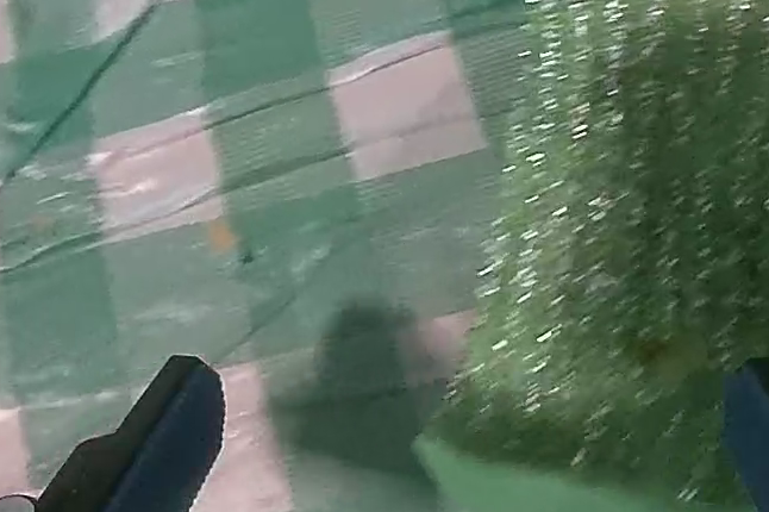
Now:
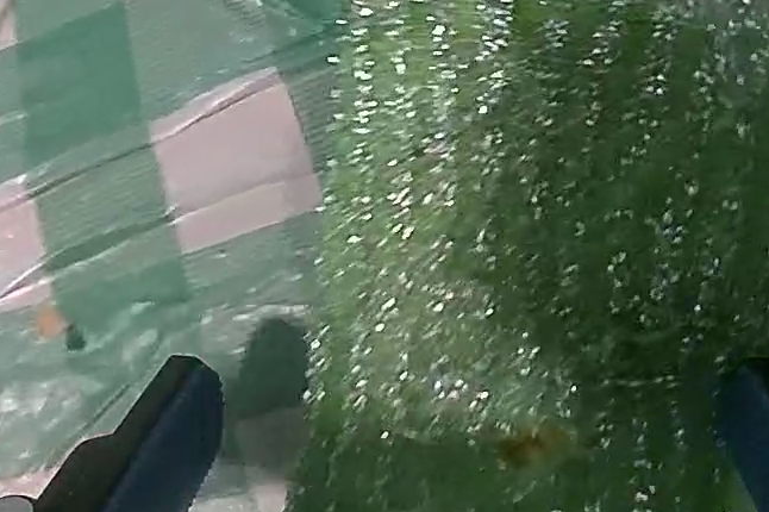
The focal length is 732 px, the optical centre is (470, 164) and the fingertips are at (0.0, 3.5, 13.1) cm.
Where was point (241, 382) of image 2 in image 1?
[404, 292]
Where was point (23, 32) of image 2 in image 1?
out of view
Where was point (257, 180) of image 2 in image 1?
[428, 122]
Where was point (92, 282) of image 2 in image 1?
[265, 204]
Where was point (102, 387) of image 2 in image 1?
[269, 297]
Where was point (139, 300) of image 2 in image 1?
[313, 220]
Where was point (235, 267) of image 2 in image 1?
[404, 194]
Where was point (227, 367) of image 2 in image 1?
[392, 280]
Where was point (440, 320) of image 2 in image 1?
[600, 227]
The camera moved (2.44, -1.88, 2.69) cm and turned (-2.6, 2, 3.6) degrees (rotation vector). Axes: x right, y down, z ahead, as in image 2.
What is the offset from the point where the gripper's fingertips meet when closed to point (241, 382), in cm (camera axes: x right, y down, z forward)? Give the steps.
Match in image 1: (404, 292)
Lens distortion: too large to triangulate
Depth ≈ 12.5 cm
Right of the camera ≈ -4.2 cm
Down from the camera ≈ 4.0 cm
Offset = (right, down, depth) − fingertips = (-4.2, 4.0, 12.5) − (0.0, 3.5, 13.1) = (-4.2, 0.5, -0.6) cm
Between the fingers? maybe
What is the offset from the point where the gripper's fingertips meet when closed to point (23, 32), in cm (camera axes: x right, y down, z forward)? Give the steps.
Match in image 1: out of view, so can't triangulate
Depth ≈ 14.2 cm
Right of the camera ≈ -10.2 cm
Down from the camera ≈ -3.0 cm
Offset = (right, down, depth) − fingertips = (-10.2, -3.0, 14.2) − (0.0, 3.5, 13.1) = (-10.2, -6.5, 1.1) cm
Between the fingers? no
